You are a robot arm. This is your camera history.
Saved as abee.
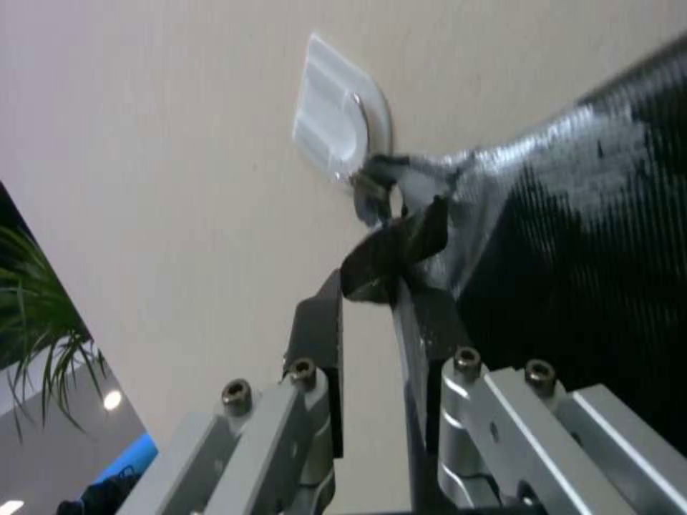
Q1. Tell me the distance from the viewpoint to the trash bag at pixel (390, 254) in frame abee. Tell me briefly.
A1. The camera is 116 mm from the trash bag at pixel (390, 254) in frame abee.

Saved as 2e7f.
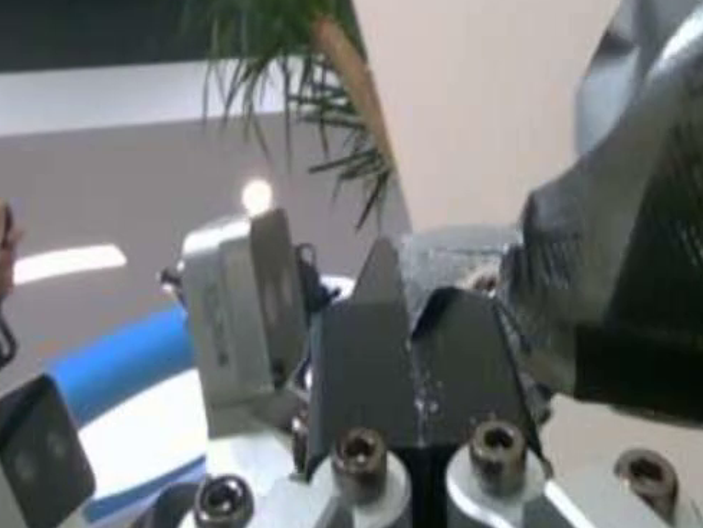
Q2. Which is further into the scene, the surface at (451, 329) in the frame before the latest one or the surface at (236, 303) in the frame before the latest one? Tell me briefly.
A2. The surface at (236, 303) in the frame before the latest one.

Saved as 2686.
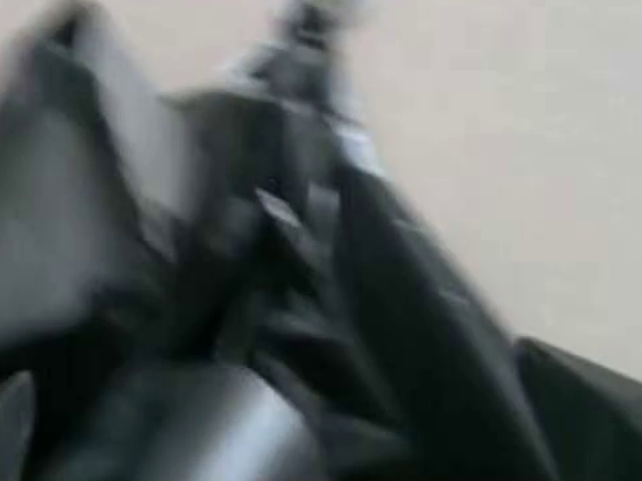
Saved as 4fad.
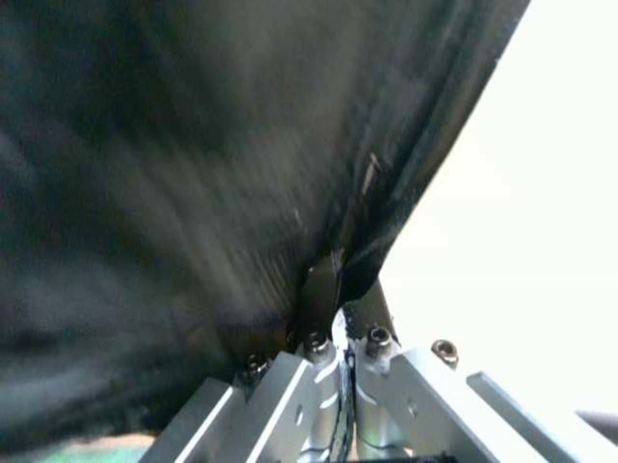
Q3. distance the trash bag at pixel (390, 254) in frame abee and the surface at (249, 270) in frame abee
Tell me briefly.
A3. Approximately 162 mm.

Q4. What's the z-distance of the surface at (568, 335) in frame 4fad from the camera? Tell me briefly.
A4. That's 386 mm.

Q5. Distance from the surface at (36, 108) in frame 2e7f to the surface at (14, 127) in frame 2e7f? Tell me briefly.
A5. They're about 143 mm apart.

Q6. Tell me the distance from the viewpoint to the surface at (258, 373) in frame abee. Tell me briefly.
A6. 294 mm from the camera.

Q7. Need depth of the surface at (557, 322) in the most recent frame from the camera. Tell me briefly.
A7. That's 385 mm.

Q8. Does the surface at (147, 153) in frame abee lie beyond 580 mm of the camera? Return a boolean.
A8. False

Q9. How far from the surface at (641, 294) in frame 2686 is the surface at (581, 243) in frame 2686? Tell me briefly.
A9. Straight line: 24 mm.

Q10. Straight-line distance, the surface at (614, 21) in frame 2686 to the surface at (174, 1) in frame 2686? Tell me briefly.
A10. Around 198 mm.

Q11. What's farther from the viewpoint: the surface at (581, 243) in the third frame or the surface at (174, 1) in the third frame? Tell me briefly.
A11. The surface at (174, 1) in the third frame sits farther back.

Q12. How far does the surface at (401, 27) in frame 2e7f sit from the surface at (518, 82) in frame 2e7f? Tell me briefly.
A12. Approximately 251 mm.

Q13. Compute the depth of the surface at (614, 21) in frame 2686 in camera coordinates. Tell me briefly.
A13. I'd say 260 mm.

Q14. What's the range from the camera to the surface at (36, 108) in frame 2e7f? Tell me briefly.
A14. Roughly 3246 mm.

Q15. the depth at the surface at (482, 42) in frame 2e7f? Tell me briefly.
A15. It's about 623 mm away.

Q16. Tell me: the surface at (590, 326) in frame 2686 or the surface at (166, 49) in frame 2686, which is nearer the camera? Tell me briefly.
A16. The surface at (590, 326) in frame 2686, I think.

